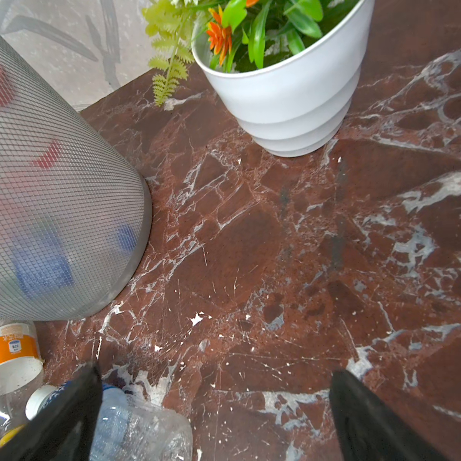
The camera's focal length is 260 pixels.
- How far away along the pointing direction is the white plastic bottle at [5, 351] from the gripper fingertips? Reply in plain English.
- Counting only the direction the gripper points, the white plastic bottle at [5, 351] is ahead of the jaw tips by 5.7 in.
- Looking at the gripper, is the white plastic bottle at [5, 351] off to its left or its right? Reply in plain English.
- In the photo, the white plastic bottle at [5, 351] is found to the left of the gripper.
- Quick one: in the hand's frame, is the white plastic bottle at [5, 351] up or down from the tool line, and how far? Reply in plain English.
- The up/down offset of the white plastic bottle at [5, 351] from the tool axis, in the end effector's frame, is 6.0 in down.
